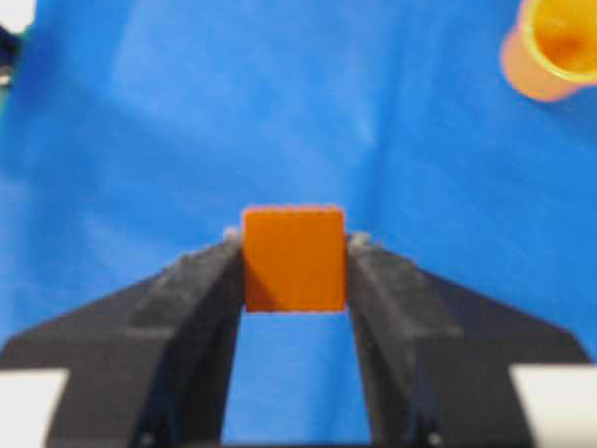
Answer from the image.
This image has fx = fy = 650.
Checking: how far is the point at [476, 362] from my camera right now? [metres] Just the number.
0.079
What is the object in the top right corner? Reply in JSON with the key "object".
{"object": "orange cup"}
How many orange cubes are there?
One
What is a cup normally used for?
Holding drinks
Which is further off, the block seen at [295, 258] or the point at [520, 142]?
point at [520, 142]
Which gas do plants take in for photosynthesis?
Carbon dioxide
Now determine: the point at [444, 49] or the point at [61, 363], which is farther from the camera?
point at [444, 49]
